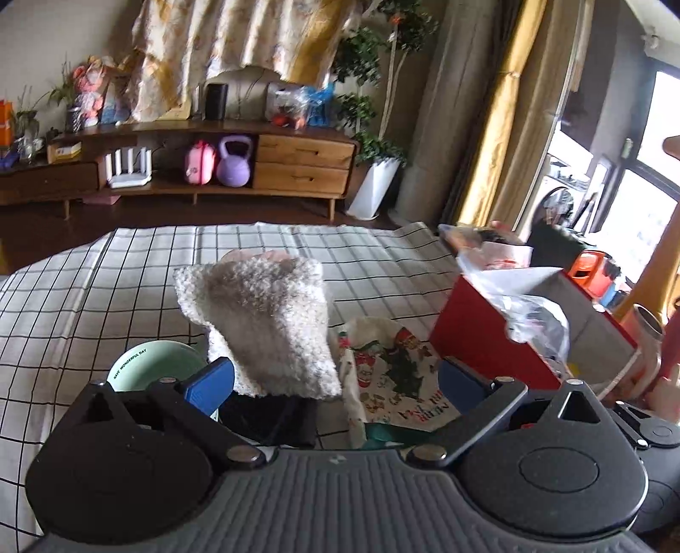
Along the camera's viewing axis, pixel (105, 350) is 0.27 m out.
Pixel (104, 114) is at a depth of 1.19 m.
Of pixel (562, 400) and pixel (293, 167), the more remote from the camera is pixel (293, 167).
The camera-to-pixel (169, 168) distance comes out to 1.54 m.
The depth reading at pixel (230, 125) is 1.39 m.
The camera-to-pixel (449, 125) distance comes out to 1.50 m.
